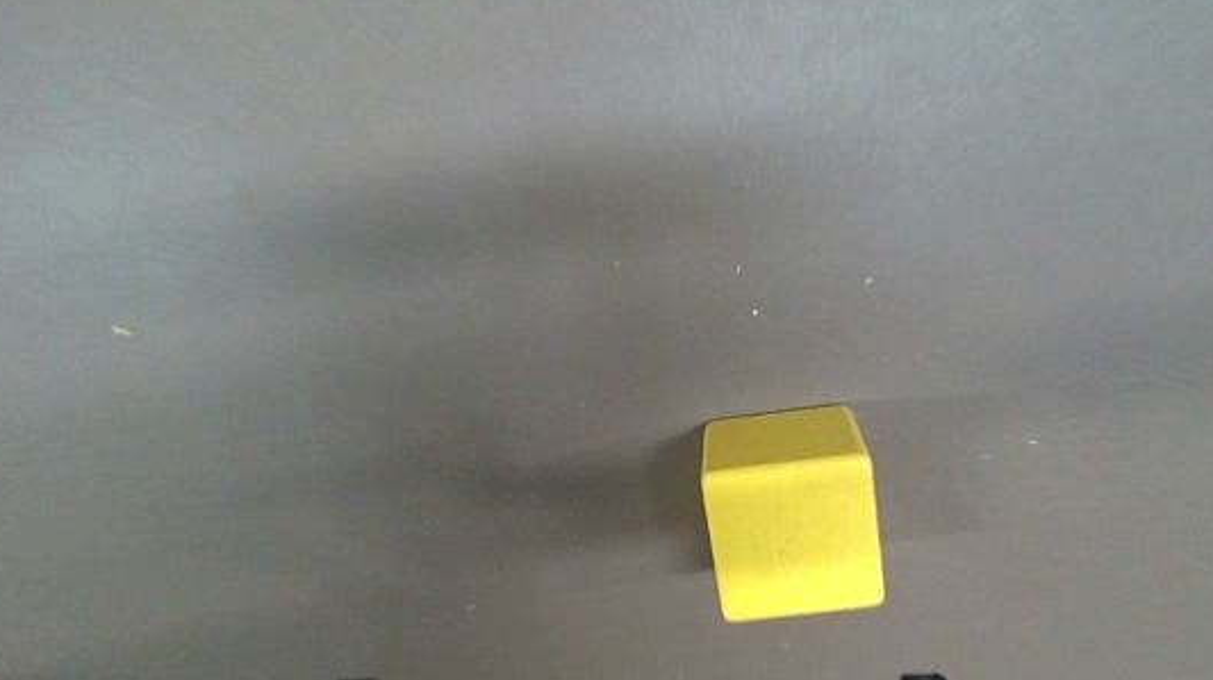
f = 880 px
**Question:** Estimate the yellow block's real width, not how big it looks in the image. Measure in centimetres. Roughly is fine.
**Answer:** 5 cm.

**Question:** What's the distance to the yellow block from the camera position, in centimetres? Roughly is fine.
**Answer:** 26 cm.

